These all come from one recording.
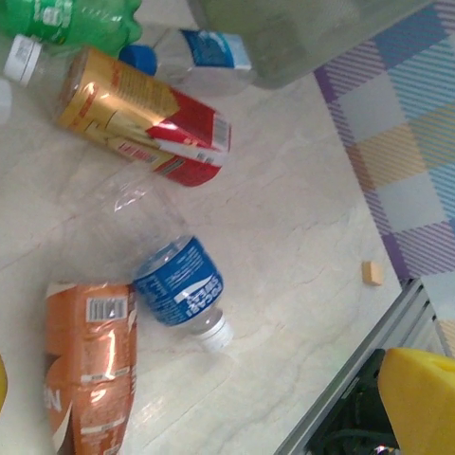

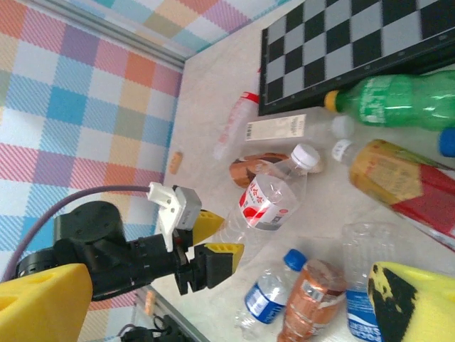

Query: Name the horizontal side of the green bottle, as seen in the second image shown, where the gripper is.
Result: left
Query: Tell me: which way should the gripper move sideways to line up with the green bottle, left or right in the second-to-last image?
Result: left
